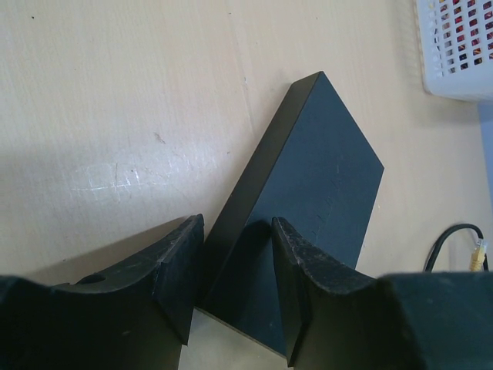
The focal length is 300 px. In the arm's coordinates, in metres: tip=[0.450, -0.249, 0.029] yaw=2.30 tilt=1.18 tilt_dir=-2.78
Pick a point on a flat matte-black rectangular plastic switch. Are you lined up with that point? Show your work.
Flat matte-black rectangular plastic switch: pixel (308, 193)
Where the gripper would land if lowered vertically: (236, 222)
Gap right in the picture ≈ 0.041 m
Gap up in the picture ≈ 0.017 m
Picture right, in the arm's axes = (cos(yaw), sin(yaw)) = (cos(2.30), sin(2.30)) = (-0.666, 0.746)
Picture up, in the arm's axes = (-sin(yaw), cos(yaw)) = (-0.746, -0.666)
Move = gap right * picture right + gap up * picture up = 0.041 * (-0.666, 0.746) + 0.017 * (-0.746, -0.666) = (-0.040, 0.019) m
Target = tip + move = (0.450, -0.249) + (-0.040, 0.019) = (0.410, -0.230) m
Length of the move = sqrt((-0.040)^2 + 0.019^2) = 0.044 m
Lined up (within 0.02 m)? 0.044 >= 0.02, so no
